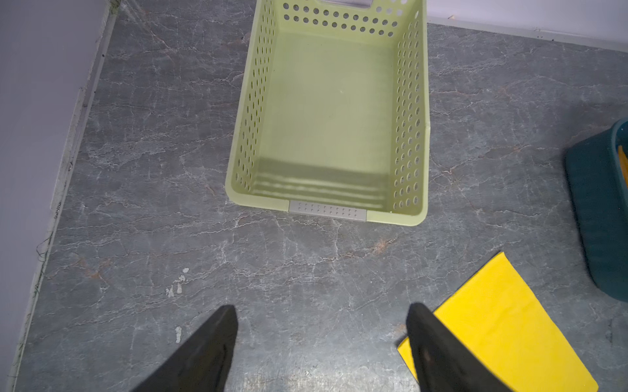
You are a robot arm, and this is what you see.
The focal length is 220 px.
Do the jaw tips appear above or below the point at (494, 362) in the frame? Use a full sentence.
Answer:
The jaw tips appear above the point at (494, 362) in the frame.
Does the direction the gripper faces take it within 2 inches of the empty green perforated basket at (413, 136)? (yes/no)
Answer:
No.
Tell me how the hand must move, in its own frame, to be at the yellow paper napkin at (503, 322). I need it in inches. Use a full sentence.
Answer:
Move the gripper 9.9 inches right, 7.6 inches down and 5.1 inches forward.
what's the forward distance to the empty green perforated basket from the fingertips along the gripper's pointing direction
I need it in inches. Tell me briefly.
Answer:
Roughly 8.3 inches ahead of the tips.
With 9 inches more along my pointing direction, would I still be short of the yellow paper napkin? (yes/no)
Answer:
No.
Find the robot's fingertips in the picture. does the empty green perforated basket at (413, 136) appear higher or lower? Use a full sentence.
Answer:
The empty green perforated basket at (413, 136) is higher in the picture.
